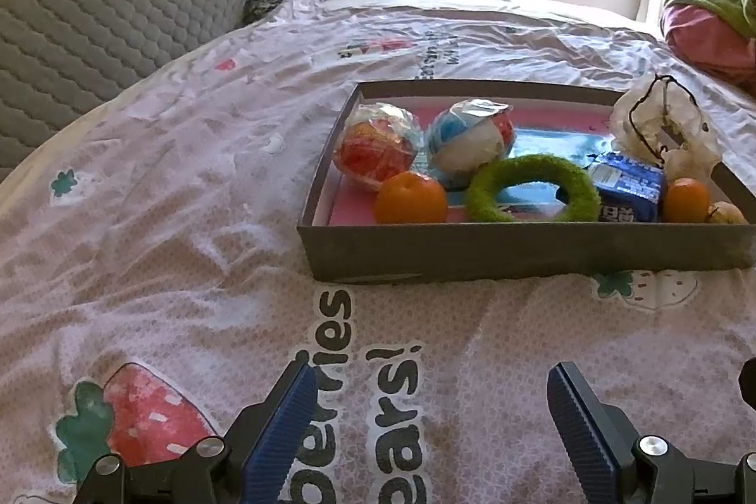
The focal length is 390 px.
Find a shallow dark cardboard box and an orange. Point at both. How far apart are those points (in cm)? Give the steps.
Shallow dark cardboard box: pixel (450, 252), depth ≈ 19.2 cm
Orange: pixel (408, 198), depth ≈ 20.1 cm
Difference across the image ≈ 3.5 cm
Depth difference = 20.1 - 19.2 = 0.9 cm
Straight-line distance = sqrt(difference across the image^2 + depth difference^2) = sqrt(3.5^2 + 0.9^2) = 3.6 cm
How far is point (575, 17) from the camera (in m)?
1.01
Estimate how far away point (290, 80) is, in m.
0.41
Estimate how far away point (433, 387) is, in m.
0.15
